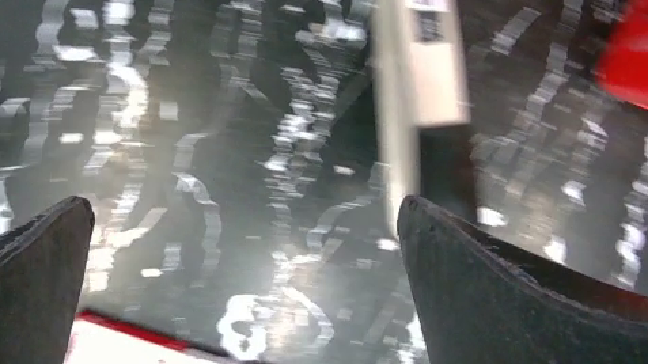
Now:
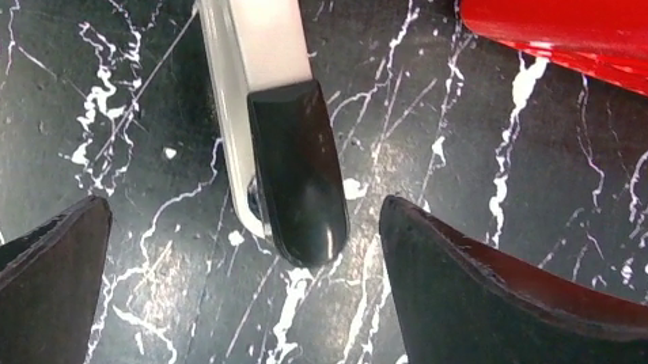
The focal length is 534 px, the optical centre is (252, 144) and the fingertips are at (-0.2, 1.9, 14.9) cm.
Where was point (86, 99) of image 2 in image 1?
[288, 124]
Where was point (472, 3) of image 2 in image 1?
[611, 70]
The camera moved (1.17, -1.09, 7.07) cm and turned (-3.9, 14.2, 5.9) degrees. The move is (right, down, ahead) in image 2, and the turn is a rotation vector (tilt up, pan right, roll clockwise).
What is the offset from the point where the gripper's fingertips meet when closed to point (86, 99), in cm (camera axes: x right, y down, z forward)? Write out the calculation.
In image 1: (288, 124)
Lens distortion: small
With the camera's turn undone = (288, 124) rotated by (3.9, -14.2, -5.9) degrees = (150, 90)
Parallax in x = 150 - 86 = 64 px
Pixels from centre = 150 - 252 = -102 px
Depth = (focal length × move right - pixels from centre × move ahead) / parallax = (534 × 1.17 - (-102) × 7.07) / 64 = (624.78 - (-721.14)) / 64 = 1345.92 / 64 = 21.0 cm
Right of the camera = (x - centre x) × depth / focal length = (86 - 252) × 21.0 / 534 = -6.5 cm
Down from the camera = (y - centre y) × depth / focal length = (99 - 144) × 21.0 / 534 = -1.8 cm
From the fingertips = (right, down, depth) - fingertips = (-6.5, -1.8, 21.0) - (-0.2, 1.9, 14.9) = (-6.3, -3.7, 6.1) cm
If I closed now, would that point be between the fingertips? no
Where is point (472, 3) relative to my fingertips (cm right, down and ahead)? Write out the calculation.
In image 1: (611, 70)
Lens distortion: small, but the point shifts too little to triangulate reliably
Depth ≈ 21.4 cm
Right of the camera = (x - centre x) × depth / focal length = (472 - 252) × 21.4 / 534 = 8.8 cm
Down from the camera = (y - centre y) × depth / focal length = (3 - 144) × 21.4 / 534 = -5.7 cm
From the fingertips = (right, down, depth) - fingertips = (8.8, -5.7, 21.4) - (-0.2, 1.9, 14.9) = (9.0, -7.6, 6.5) cm
If I closed now, would that point be between the fingertips? no
